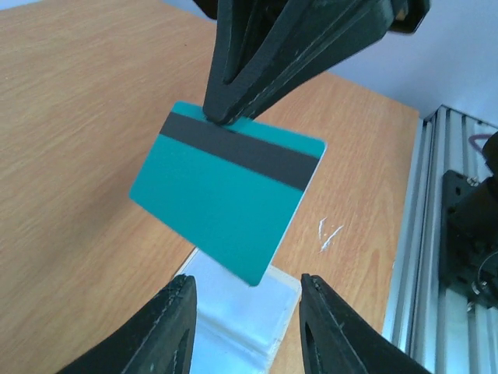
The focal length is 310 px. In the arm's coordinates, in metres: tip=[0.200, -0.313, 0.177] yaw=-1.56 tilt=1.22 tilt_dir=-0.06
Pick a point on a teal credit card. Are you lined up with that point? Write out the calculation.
Teal credit card: at (227, 186)
Where the gripper would land, going straight down: (248, 292)
Error right in the picture ≈ -0.010 m
Error up in the picture ≈ 0.038 m
Picture right, in the arm's axes = (cos(yaw), sin(yaw)) = (cos(-1.56), sin(-1.56)) = (0.011, -1.000)
Picture up, in the arm's axes = (-sin(yaw), cos(yaw)) = (1.000, 0.011)
Move = error right × picture right + error up × picture up = -0.010 × (0.011, -1.000) + 0.038 × (1.000, 0.011) = (0.038, 0.010) m
New position = tip + move = (0.200, -0.313) + (0.038, 0.010) = (0.238, -0.303) m
Length of the move = √(0.038² + 0.010²) = 0.039 m
Lined up (within 0.02 m)? 0.039 ≥ 0.02, so no
